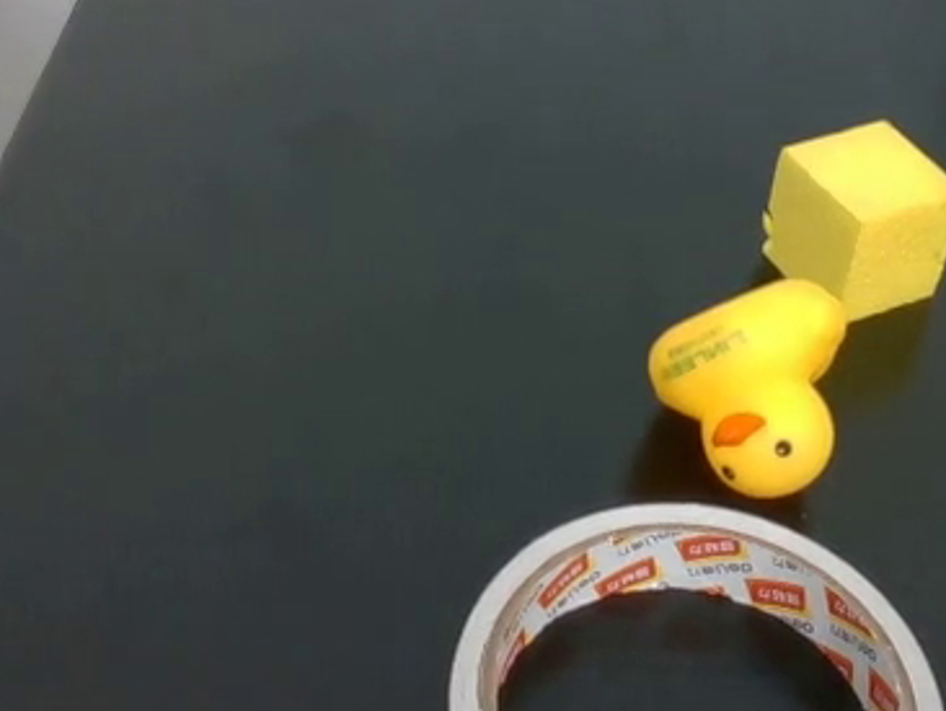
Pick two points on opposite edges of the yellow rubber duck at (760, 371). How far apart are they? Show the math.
Real span: about 4.4 cm
Endpoints: (726, 303), (814, 479)
Span in pixels = sqrt((814 - 726)^2 + (479 - 303)^2) = 197 px
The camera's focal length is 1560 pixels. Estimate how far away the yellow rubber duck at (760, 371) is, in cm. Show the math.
Distance from the camera = focal length * real span / span in pixels = 1560 * 4.4 / 197 = 34.8 cm
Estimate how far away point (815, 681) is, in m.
0.315
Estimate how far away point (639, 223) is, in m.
0.428
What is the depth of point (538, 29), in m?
0.503
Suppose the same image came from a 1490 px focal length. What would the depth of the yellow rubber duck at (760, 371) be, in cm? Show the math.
Distance from the camera = focal length * real span / span in pixels = 1490 * 4.4 / 197 = 33.3 cm
